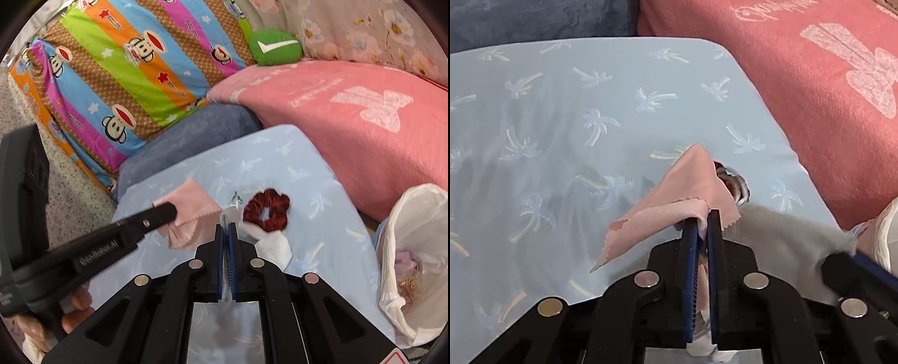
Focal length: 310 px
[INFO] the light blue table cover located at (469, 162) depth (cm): 27
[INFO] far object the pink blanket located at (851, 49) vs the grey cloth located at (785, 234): pink blanket
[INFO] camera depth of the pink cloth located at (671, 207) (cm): 13
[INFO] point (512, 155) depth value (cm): 29
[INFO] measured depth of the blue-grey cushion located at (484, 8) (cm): 44
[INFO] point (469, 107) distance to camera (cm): 31
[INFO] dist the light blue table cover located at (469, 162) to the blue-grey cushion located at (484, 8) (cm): 36
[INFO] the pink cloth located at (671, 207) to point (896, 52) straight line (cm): 71
